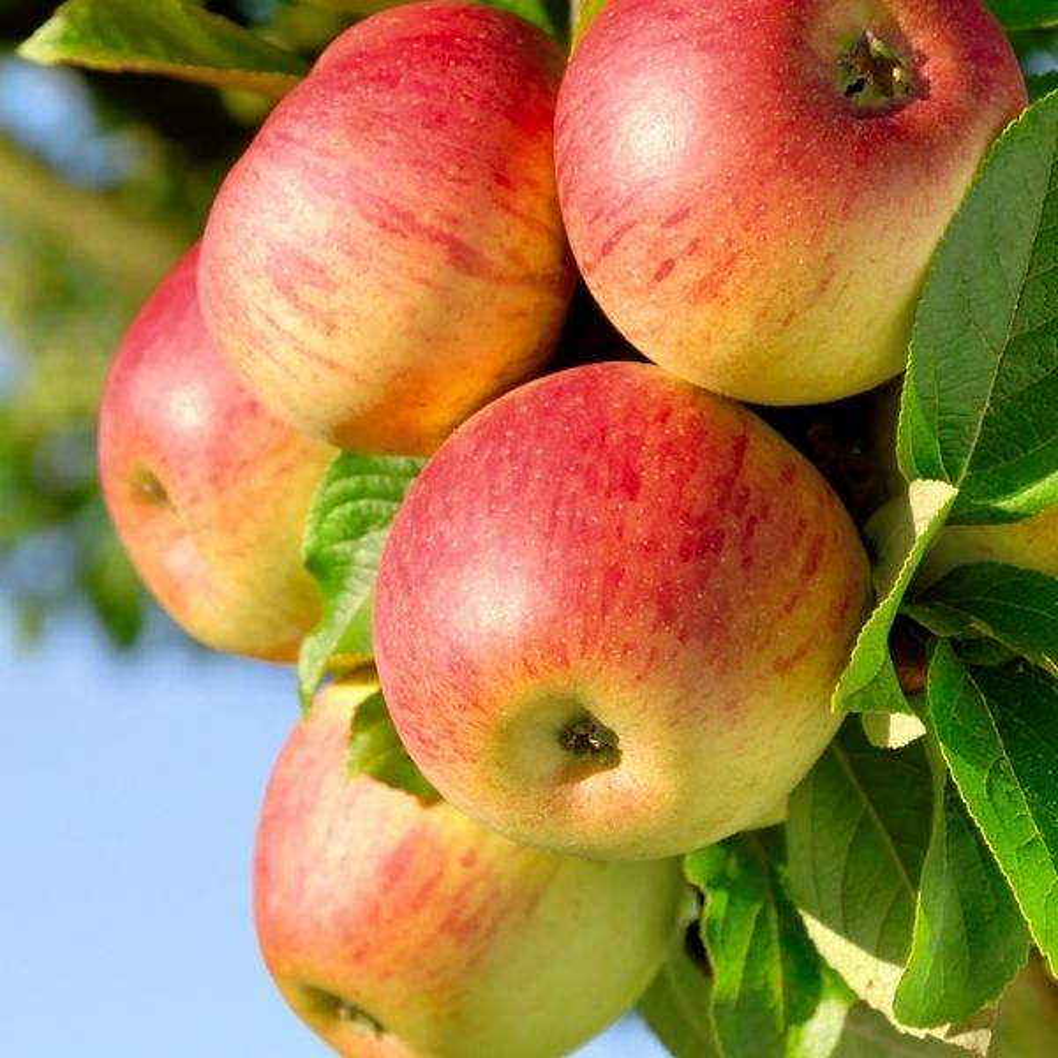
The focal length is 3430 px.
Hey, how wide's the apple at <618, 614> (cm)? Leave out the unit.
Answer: 6.9
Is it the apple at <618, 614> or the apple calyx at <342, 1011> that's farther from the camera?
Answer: apple calyx
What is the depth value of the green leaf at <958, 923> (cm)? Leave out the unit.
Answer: 50.7
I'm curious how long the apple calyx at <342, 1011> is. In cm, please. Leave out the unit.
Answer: 1.6
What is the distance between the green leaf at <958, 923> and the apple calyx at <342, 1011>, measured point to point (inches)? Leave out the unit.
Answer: 5.3
